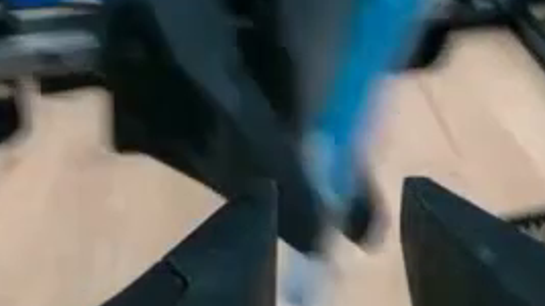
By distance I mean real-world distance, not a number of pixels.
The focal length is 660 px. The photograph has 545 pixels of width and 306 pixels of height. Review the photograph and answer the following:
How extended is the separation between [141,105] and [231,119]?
0.036 m

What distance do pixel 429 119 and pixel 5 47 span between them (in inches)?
17.42

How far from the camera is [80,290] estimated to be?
1.470 ft

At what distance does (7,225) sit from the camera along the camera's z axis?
505 mm

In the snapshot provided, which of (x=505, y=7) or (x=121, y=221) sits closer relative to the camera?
(x=121, y=221)

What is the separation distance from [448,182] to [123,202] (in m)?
0.247

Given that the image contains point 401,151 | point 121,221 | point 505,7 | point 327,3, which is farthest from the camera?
point 505,7

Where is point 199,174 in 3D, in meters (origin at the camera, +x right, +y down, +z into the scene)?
(-0.019, 0.005, 0.177)

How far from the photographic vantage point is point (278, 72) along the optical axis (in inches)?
7.01

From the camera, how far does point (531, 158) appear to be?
518mm

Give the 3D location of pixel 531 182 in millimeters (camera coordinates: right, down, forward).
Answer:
(193, 21, 496)

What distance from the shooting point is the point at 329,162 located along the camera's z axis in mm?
142

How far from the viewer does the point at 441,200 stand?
9.6 centimetres

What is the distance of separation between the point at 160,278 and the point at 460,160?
480 millimetres

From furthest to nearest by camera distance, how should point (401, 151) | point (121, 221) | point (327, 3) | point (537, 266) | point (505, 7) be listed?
point (505, 7)
point (401, 151)
point (121, 221)
point (327, 3)
point (537, 266)

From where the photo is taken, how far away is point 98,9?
0.561 ft

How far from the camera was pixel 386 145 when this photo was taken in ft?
1.792

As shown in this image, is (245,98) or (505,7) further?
(505,7)

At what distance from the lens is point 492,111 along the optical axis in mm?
571

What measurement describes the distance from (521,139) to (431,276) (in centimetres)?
48.1

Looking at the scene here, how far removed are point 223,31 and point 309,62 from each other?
0.96 inches

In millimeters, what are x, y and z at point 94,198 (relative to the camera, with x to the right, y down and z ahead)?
(-138, 35, 521)

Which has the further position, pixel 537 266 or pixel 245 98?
pixel 245 98
